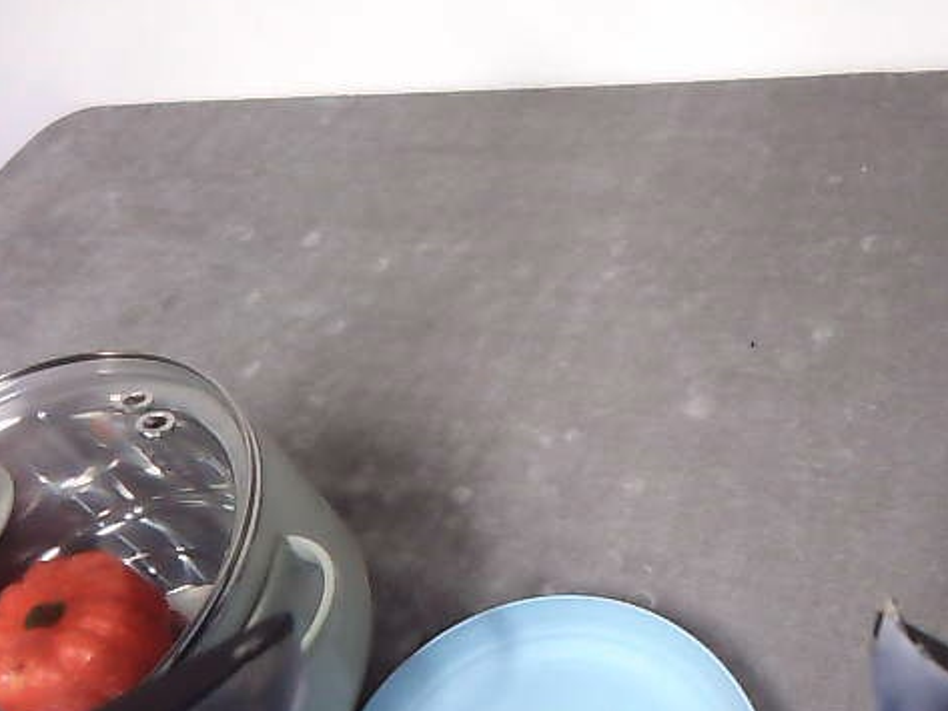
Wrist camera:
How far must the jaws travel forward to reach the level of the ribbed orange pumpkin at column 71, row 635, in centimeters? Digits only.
21.4
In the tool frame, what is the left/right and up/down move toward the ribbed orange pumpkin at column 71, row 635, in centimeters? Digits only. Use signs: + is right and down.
(-21.6, 13.3)
